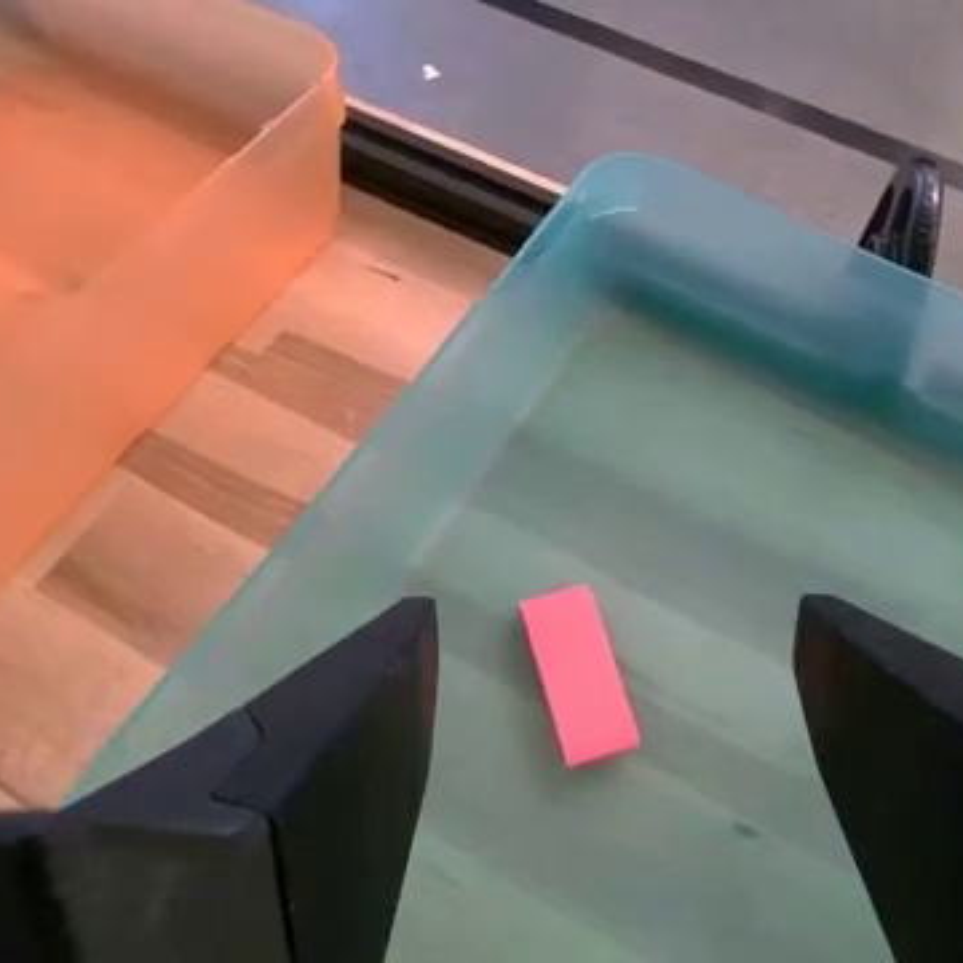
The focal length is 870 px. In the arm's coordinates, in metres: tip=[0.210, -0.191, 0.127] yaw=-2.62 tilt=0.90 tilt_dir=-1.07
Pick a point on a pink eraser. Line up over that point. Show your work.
Pink eraser: pixel (563, 613)
Spot straight below the gripper: (570, 826)
Error right in the image ≈ -0.003 m
Error up in the image ≈ 0.056 m
Image right, in the arm's axes = (cos(yaw), sin(yaw)) = (cos(-2.62), sin(-2.62)) = (-0.867, -0.498)
Image up, in the arm's axes = (-sin(yaw), cos(yaw)) = (0.498, -0.867)
Move = error right × image right + error up × image up = -0.003 × (-0.867, -0.498) + 0.056 × (0.498, -0.867) = (0.030, -0.047) m
New position = tip + move = (0.210, -0.191) + (0.030, -0.047) = (0.240, -0.238) m
Distance to move = √(0.030² + (-0.047)²) = 0.056 m
Lined up before moving (within 0.02 m)? 0.056 ≥ 0.02, so no
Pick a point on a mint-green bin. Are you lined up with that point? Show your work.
Mint-green bin: pixel (723, 423)
Spot straight below the gripper: (570, 826)
Error right in the image ≈ 0.052 m
Error up in the image ≈ 0.127 m
Image right, in the arm's axes = (cos(yaw), sin(yaw)) = (cos(-2.62), sin(-2.62)) = (-0.867, -0.498)
Image up, in the arm's axes = (-sin(yaw), cos(yaw)) = (0.498, -0.867)
Move = error right × image right + error up × image up = 0.052 × (-0.867, -0.498) + 0.127 × (0.498, -0.867) = (0.018, -0.136) m
New position = tip + move = (0.210, -0.191) + (0.018, -0.136) = (0.228, -0.327) m
Distance to move = √(0.018² + (-0.136)²) = 0.137 m
Lined up (within 0.02 m)? 0.137 ≥ 0.02, so no
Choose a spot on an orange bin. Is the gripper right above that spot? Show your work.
Orange bin: pixel (9, 191)
Spot straight below the gripper: (570, 826)
Error right in the image ≈ -0.213 m
Error up in the image ≈ 0.222 m
Image right, in the arm's axes = (cos(yaw), sin(yaw)) = (cos(-2.62), sin(-2.62)) = (-0.867, -0.498)
Image up, in the arm's axes = (-sin(yaw), cos(yaw)) = (0.498, -0.867)
Move = error right × image right + error up × image up = -0.213 × (-0.867, -0.498) + 0.222 × (0.498, -0.867) = (0.295, -0.086) m
New position = tip + move = (0.210, -0.191) + (0.295, -0.086) = (0.505, -0.277) m
Distance to move = √(0.295² + (-0.086)²) = 0.307 m
Lined up (within 0.02 m)? 0.307 ≥ 0.02, so no
